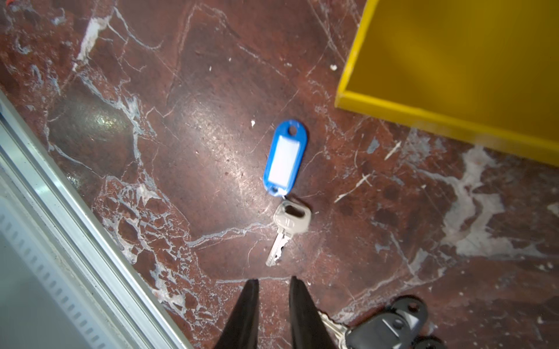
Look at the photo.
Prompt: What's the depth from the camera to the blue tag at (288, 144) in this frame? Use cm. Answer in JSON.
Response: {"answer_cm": 12.9}

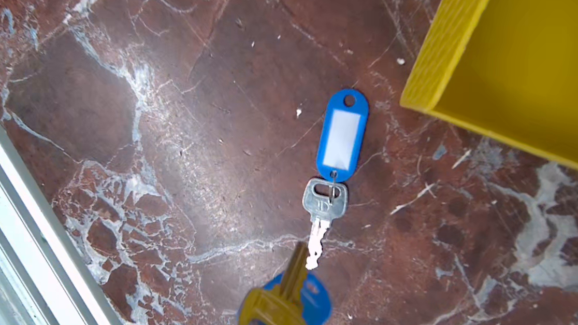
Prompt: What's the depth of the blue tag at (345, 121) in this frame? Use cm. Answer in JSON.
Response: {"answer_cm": 19.2}

